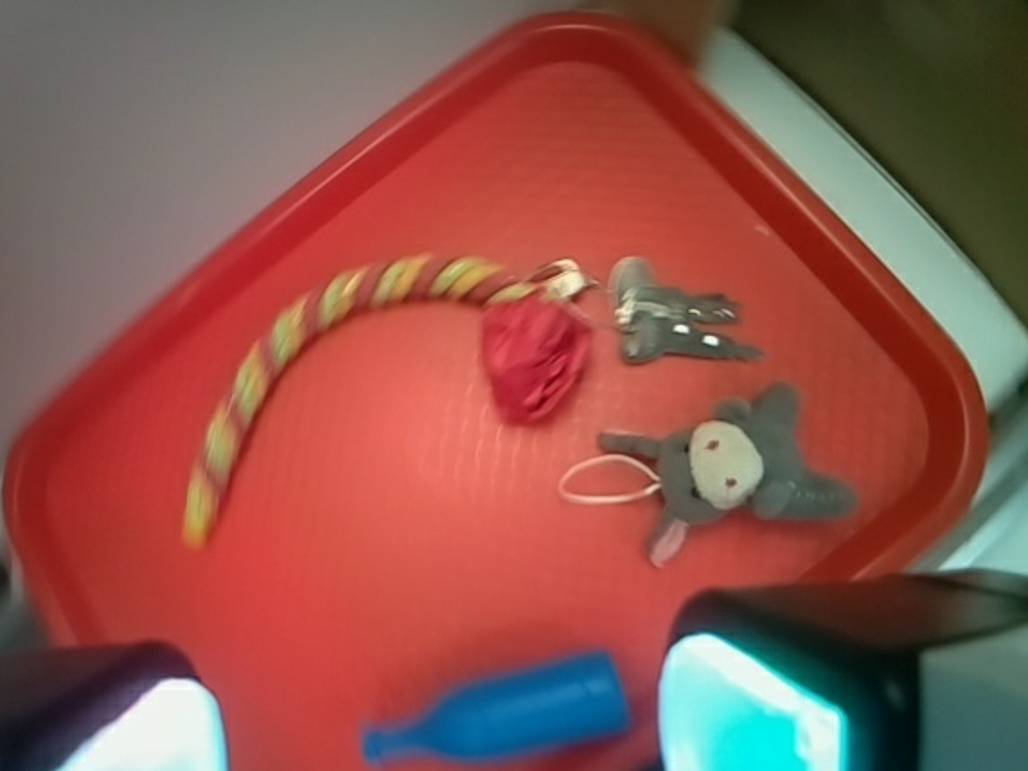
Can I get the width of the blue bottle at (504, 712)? 3.2cm
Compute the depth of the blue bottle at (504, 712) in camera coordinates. 23.1cm
